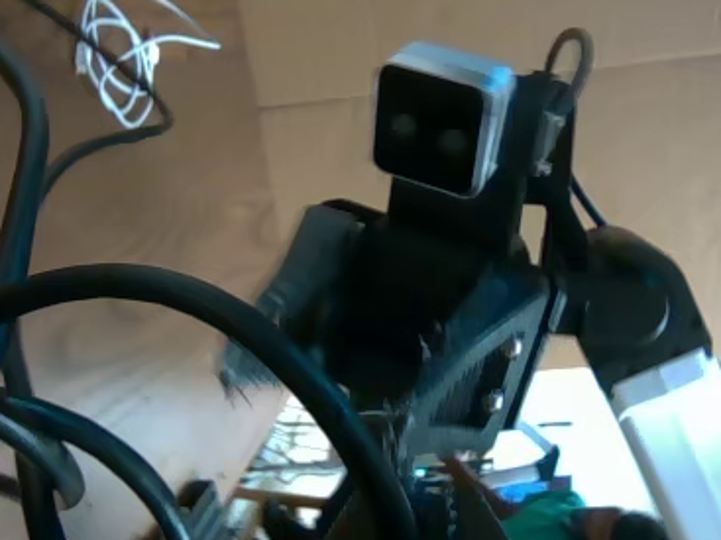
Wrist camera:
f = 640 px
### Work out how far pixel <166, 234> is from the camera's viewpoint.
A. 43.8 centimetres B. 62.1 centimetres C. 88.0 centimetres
B.

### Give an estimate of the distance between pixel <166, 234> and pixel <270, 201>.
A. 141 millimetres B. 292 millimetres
B.

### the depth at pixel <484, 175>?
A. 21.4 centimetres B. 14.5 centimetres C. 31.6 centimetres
A.

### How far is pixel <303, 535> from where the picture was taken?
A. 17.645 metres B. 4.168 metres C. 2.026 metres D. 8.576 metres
C.

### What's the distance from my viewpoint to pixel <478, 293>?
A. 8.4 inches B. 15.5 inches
A.

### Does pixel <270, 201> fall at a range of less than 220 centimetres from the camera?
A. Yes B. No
A.

